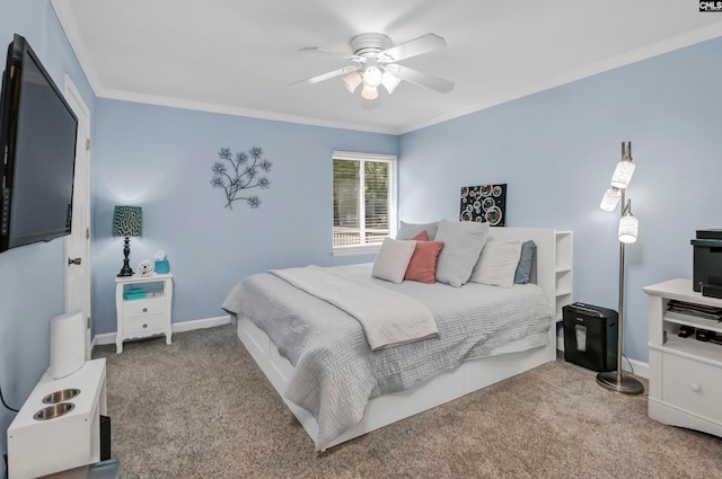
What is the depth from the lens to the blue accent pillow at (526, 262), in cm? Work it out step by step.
Edges: (530, 240), (521, 284)
Real size across the line of sight ≈ 39.3 cm
Size in pixels = sqrt((530 - 521)^2 + (284 - 240)^2) = 45 px
Focal length ≈ 370 px
Depth = focal length * real size / size in pixels = 370 * 39.3 / 45 = 323.1 cm
